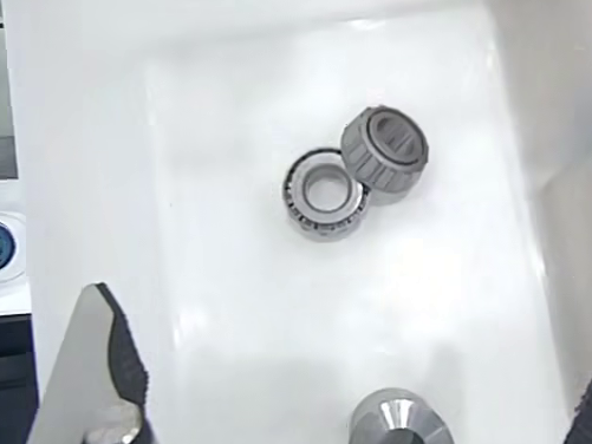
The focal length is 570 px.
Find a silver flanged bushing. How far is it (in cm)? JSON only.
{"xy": [324, 197], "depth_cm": 25.0}
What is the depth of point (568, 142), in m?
0.221
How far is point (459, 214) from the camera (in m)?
0.255
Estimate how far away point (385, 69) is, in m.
0.263
